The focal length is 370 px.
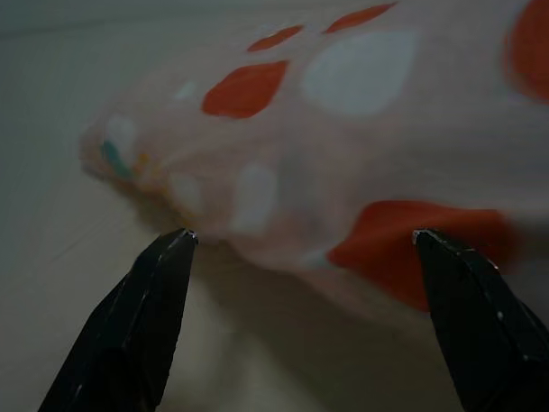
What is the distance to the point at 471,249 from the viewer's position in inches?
3.50

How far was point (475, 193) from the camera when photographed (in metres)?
0.108

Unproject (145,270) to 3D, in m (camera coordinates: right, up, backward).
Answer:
(-0.028, -0.014, -0.081)

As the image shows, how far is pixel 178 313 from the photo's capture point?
0.313 feet

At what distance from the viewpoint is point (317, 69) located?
165mm

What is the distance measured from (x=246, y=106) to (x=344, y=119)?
0.225ft

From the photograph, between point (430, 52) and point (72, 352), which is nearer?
point (72, 352)

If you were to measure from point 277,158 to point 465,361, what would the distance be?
0.112 m

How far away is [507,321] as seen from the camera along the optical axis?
72 millimetres

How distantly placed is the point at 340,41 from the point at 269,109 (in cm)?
4.5

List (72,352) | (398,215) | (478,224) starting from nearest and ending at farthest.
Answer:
(72,352)
(478,224)
(398,215)

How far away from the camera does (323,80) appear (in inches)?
6.26

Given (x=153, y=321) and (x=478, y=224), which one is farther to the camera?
(x=478, y=224)

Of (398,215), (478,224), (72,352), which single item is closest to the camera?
(72,352)

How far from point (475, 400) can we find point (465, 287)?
0.023 m

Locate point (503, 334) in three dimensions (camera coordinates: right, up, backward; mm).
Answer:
(45, -25, -71)

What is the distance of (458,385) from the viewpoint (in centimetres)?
8.1

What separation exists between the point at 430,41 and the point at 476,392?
10.9cm

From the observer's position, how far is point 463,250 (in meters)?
0.088

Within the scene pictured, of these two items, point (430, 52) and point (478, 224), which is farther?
point (430, 52)

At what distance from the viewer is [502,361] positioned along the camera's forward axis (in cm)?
7.0

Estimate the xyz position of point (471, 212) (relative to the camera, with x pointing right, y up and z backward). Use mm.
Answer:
(56, -2, -103)

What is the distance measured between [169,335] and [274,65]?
153 millimetres
